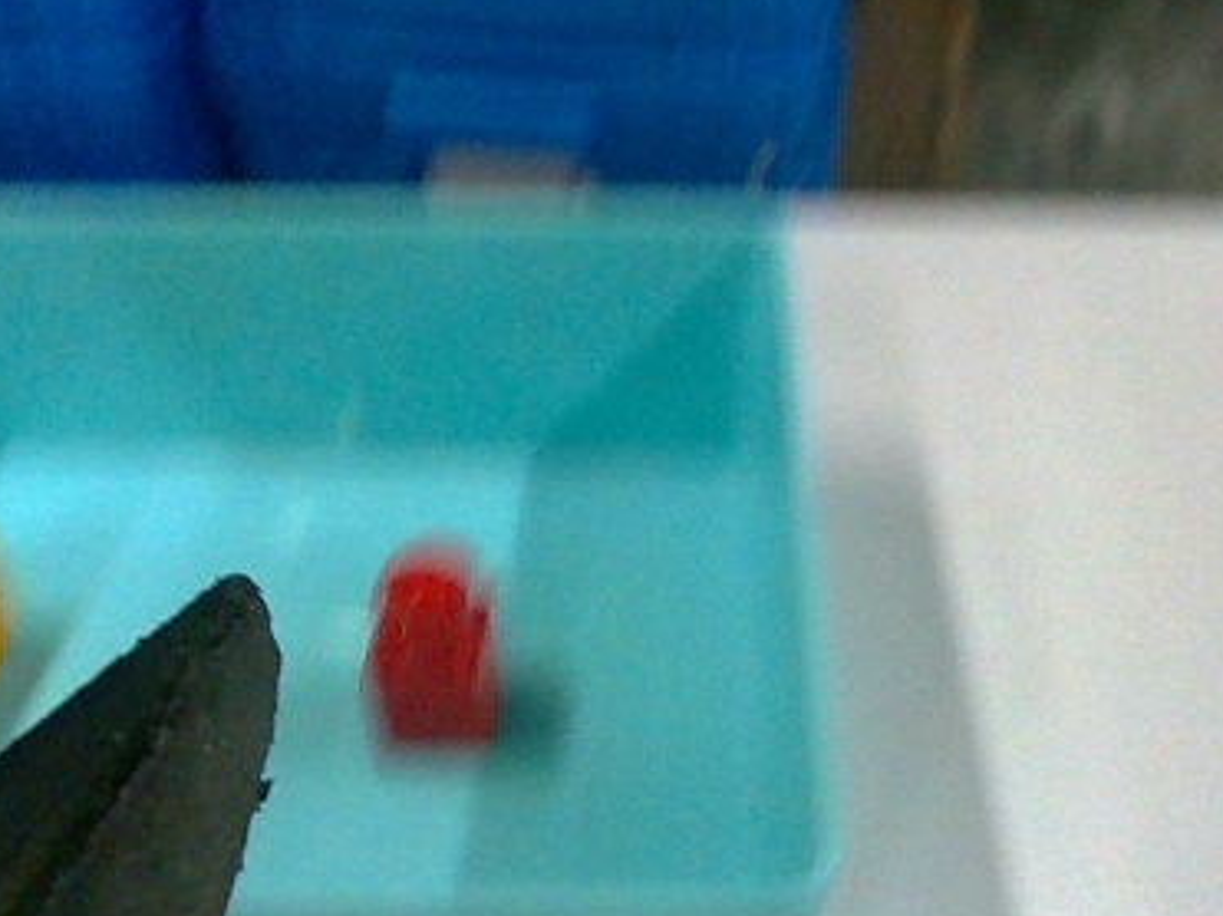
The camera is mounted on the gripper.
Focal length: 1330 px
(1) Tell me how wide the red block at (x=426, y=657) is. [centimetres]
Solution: 3.1
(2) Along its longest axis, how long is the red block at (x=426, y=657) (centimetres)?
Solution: 5.4
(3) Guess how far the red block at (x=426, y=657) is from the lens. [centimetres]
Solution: 34.1
